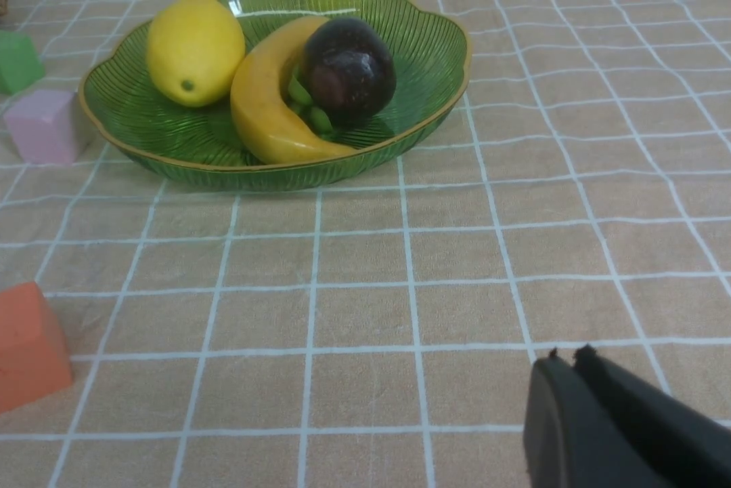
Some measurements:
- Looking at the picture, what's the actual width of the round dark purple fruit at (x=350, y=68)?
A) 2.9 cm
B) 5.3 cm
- B)
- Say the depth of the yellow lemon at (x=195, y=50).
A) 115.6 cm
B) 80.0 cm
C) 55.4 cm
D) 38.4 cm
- D)
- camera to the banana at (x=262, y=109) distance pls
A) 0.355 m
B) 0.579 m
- A)
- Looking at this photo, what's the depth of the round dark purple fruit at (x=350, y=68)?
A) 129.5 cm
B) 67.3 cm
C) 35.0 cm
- C)
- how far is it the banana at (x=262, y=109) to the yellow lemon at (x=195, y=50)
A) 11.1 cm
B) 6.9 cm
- B)
